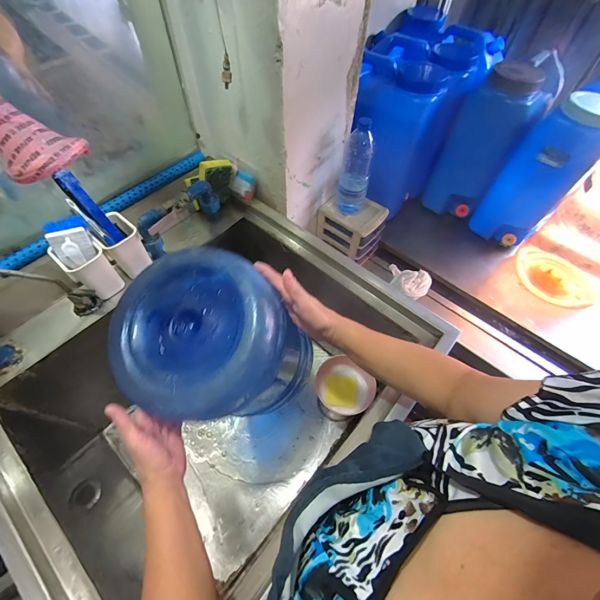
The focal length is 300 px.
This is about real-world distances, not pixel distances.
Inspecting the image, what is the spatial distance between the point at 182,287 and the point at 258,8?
1.425ft

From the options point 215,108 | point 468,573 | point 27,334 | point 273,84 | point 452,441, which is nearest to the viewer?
point 468,573

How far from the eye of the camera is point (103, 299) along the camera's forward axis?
2.091 feet

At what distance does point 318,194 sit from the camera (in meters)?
0.838

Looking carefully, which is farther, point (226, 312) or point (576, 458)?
point (226, 312)

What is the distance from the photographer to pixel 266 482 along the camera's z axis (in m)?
0.817

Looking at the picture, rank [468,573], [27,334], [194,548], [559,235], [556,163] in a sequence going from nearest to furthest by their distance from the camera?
[468,573] < [194,548] < [27,334] < [556,163] < [559,235]

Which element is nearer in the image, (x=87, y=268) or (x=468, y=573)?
(x=468, y=573)

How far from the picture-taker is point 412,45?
898 mm

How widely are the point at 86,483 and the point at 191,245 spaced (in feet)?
2.302

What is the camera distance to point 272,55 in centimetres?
49.6

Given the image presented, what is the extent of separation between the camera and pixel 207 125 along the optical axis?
29.35 inches

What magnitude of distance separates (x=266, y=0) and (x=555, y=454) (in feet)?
2.054

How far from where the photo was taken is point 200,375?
39.3cm

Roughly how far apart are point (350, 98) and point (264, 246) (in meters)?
0.404

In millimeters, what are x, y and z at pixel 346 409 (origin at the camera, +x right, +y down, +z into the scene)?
(119, 278, 774)

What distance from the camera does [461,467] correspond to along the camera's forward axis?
246 mm

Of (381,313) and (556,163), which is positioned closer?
(381,313)

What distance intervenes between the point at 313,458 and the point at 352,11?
1008 mm

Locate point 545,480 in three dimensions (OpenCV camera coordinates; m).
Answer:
(0.160, 0.118, 0.198)

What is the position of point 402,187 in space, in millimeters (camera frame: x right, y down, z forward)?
(371, -408, 1100)

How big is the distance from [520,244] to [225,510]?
120.9 cm

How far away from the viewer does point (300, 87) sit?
0.561 meters
